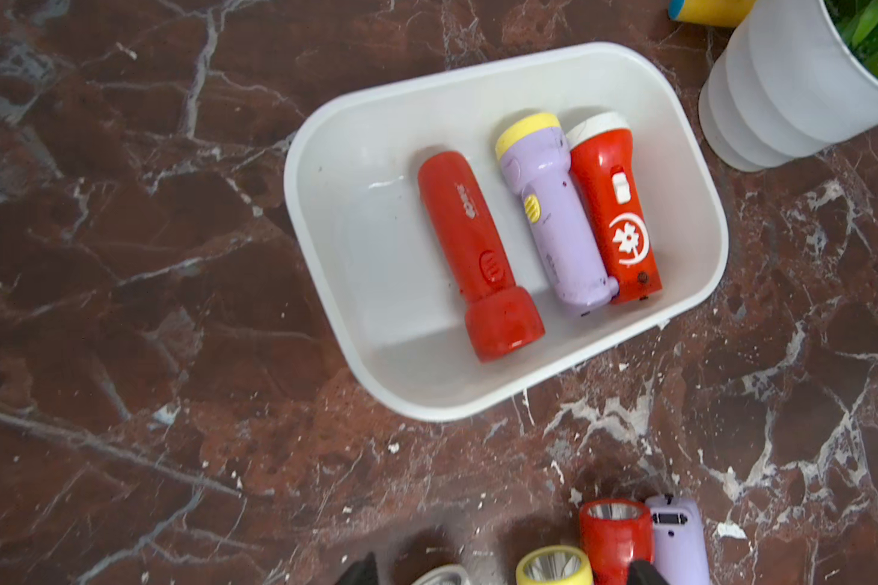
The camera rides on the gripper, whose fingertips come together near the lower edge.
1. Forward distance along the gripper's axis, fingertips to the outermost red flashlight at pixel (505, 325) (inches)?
6.0 inches ahead.
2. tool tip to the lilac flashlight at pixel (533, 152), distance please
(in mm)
About 234 millimeters straight-line.
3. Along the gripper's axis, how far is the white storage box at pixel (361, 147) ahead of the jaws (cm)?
Approximately 19.3 centimeters.
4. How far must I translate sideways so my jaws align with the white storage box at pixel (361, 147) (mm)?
That's 79 millimeters left.
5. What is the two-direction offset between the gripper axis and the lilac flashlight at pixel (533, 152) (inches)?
It's 0.8 inches right and 3.1 inches up.
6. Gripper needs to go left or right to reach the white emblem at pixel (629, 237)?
Pretty sure it's right.
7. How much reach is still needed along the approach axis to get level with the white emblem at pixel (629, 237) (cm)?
21.7 centimeters ahead.
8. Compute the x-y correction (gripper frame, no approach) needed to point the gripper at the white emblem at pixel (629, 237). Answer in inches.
Shift 3.5 inches right and 1.1 inches up.
